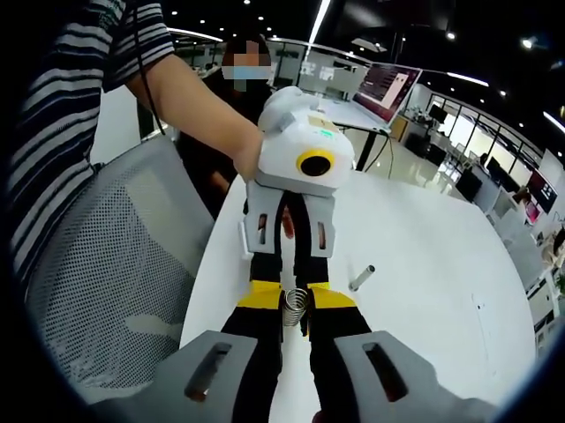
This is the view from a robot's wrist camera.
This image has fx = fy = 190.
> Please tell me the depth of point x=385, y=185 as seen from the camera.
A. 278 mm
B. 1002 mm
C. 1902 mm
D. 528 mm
D
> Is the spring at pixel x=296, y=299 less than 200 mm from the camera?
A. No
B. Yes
B
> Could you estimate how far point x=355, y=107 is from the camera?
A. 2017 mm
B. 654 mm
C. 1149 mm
B
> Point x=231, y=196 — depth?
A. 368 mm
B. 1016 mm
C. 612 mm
A
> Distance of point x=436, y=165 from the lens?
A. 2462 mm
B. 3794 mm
B
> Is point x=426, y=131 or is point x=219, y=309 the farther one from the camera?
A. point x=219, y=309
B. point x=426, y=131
B
